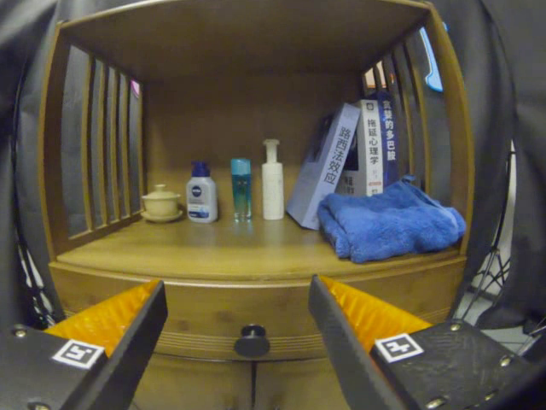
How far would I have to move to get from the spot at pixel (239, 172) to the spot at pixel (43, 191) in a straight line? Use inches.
14.4 in
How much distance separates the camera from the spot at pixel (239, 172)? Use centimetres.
54.9 cm
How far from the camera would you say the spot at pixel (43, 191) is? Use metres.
0.266 m
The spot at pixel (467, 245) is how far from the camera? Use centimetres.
29.6 cm
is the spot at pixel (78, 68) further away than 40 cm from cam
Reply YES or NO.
YES
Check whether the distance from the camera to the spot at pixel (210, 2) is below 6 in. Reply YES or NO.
NO
